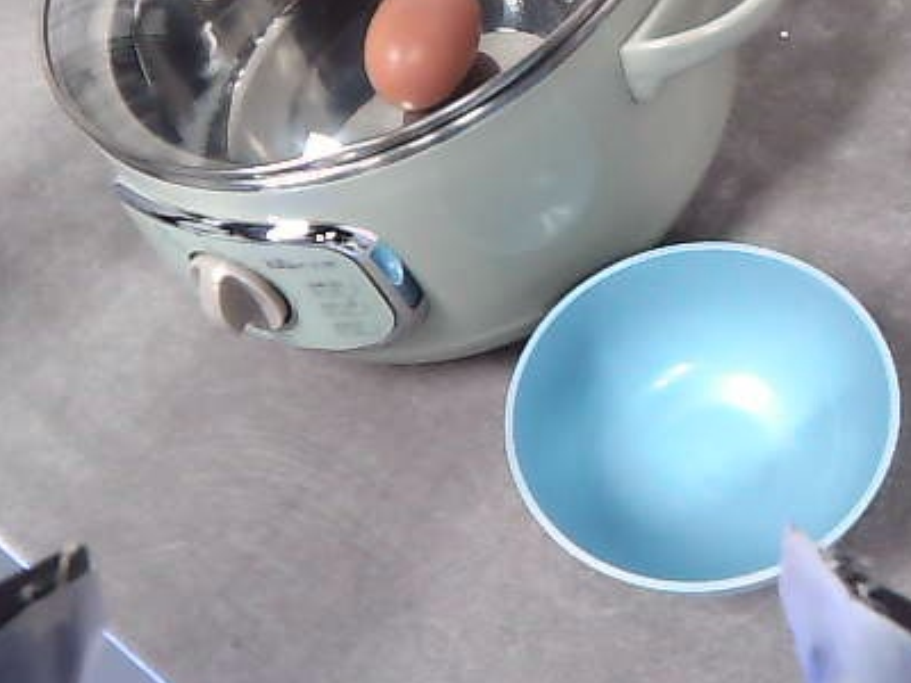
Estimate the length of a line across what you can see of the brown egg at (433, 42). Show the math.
True size ≈ 4.5 cm
Edge pixels: (365, 42), (479, 42)
Apparent size = 479 - 365 = 114 px
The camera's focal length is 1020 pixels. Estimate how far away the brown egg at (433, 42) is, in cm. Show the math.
Depth = focal length · true size / apparent size = 1020 · 4.5 / 114 = 40.3 cm
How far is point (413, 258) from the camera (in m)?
0.34
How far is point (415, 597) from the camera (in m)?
0.38
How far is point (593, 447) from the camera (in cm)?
36.9
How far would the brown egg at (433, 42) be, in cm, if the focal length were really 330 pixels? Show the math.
Depth = focal length · true size / apparent size = 330 · 4.5 / 114 = 13.0 cm
